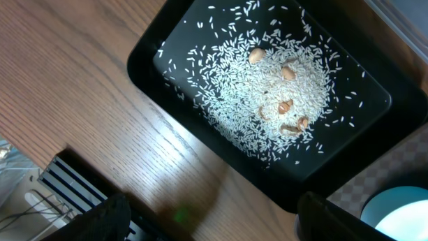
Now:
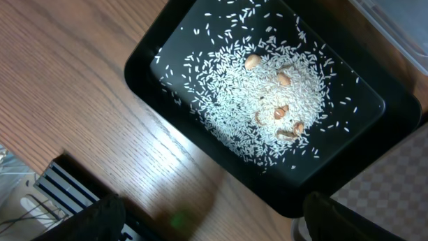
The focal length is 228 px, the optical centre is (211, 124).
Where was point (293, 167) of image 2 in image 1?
[297, 162]
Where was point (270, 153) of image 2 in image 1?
[274, 148]
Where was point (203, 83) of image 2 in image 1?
[206, 77]
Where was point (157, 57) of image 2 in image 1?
[160, 51]
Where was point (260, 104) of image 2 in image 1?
[264, 98]
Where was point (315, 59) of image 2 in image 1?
[320, 53]
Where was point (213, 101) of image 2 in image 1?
[216, 96]
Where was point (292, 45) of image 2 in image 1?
[297, 38]
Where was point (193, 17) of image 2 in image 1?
[196, 10]
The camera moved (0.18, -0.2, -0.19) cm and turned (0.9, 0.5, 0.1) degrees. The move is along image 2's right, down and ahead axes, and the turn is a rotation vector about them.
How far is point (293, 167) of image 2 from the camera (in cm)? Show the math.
Same point in image 1: (297, 162)
Lens distortion: small
With the camera's turn undone = (297, 162) rotated by (-0.9, -0.5, -0.1) degrees = (295, 165)
Disparity in x = 295 - 293 = 2 px, too small to triangulate
Depth by eye ≈ 29.3 cm
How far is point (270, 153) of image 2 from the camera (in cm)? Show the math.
Same point in image 1: (274, 148)
Lens distortion: small
With the camera's turn undone = (274, 148) rotated by (-0.9, -0.5, -0.1) degrees = (272, 151)
Disparity in x = 272 - 270 = 2 px, too small to triangulate
Depth by eye ≈ 29.0 cm
